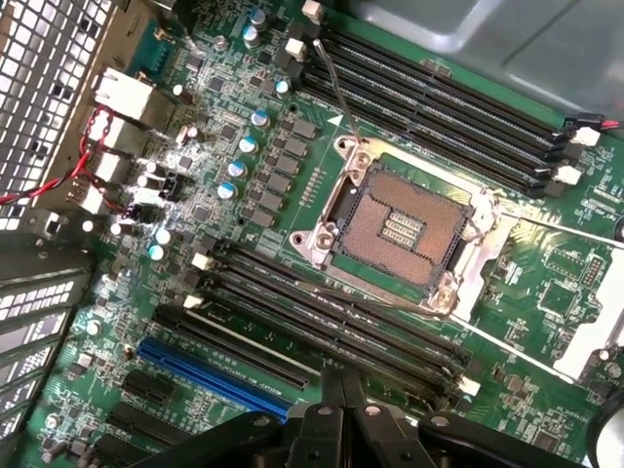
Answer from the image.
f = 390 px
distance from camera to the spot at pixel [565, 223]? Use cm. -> The depth is 20.2 cm.
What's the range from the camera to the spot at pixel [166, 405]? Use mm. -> Close to 212 mm.
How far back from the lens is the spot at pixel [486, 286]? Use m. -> Roughly 0.206 m from the viewpoint.
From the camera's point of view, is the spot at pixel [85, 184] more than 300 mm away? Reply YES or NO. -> NO
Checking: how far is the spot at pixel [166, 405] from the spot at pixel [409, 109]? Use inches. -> approx 8.2 in
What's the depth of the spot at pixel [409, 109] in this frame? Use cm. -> The spot at pixel [409, 109] sits about 19.9 cm away.
